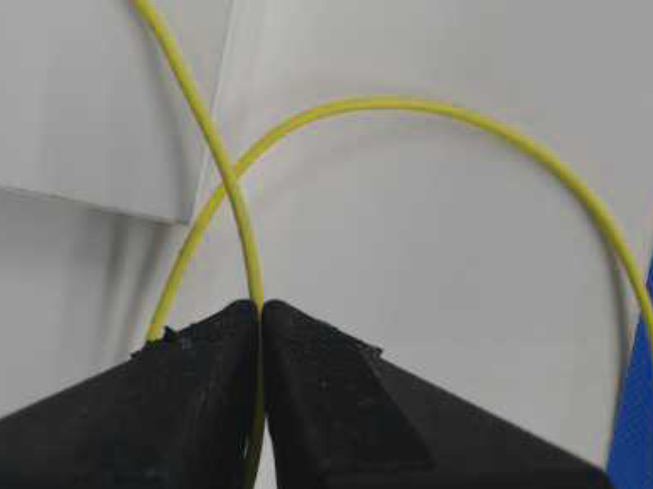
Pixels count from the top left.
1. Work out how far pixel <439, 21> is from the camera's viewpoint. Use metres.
0.208
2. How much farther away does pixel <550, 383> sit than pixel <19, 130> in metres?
0.036
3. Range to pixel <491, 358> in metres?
0.211
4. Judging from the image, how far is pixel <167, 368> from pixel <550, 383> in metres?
0.118
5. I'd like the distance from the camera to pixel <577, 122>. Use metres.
0.212
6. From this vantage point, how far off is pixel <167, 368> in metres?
0.114
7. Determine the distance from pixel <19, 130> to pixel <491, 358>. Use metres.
0.099
